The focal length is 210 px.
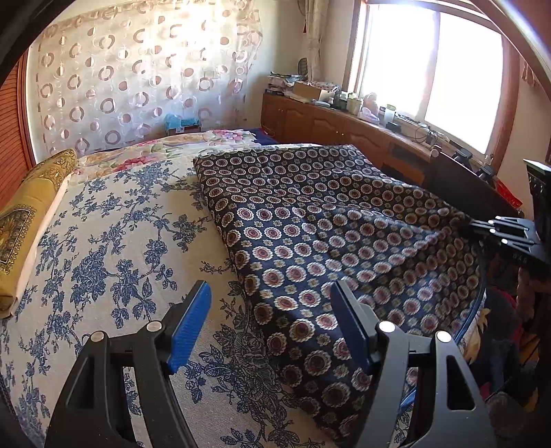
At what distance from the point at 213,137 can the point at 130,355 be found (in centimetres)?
132.0

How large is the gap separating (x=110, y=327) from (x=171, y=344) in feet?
0.336

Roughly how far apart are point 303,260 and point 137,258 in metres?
0.151

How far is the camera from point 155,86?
1276 millimetres

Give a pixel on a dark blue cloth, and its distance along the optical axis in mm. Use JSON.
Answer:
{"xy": [310, 221], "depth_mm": 219}

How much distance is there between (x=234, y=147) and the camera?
42.75 inches

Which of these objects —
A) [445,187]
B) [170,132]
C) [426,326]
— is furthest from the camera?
[170,132]

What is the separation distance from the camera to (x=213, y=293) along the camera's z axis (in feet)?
0.516

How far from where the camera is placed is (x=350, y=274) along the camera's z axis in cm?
17.1

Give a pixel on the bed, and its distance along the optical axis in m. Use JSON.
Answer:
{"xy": [102, 241], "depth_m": 0.174}

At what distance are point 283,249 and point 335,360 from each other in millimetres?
104

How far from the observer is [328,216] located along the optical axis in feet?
0.743

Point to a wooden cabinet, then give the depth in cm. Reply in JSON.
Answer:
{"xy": [344, 127], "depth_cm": 127.6}

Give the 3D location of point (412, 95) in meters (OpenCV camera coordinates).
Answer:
(1.066, -1.024, 1.077)

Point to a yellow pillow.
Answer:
(24, 221)

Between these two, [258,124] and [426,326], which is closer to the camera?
[426,326]

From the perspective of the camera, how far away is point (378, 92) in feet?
4.246

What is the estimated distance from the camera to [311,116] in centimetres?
147.0

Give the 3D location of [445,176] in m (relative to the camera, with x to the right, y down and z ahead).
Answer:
(0.588, -0.186, 0.515)

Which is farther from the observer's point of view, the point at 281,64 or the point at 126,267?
the point at 281,64

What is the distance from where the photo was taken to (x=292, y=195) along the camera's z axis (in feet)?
0.814
